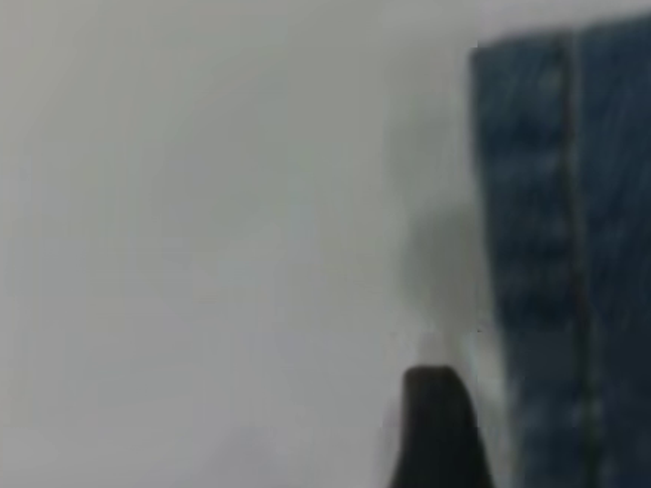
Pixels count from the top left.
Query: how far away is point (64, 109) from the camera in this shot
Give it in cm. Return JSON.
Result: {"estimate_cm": 17.5}
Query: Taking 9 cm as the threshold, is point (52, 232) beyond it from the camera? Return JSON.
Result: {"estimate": true}
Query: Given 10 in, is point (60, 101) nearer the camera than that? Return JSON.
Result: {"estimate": true}
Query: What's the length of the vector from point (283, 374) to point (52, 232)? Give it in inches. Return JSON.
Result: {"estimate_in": 2.1}
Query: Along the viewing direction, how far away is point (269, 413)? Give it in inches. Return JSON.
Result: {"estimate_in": 6.1}
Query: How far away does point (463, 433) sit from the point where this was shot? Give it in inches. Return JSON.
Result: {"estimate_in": 4.2}
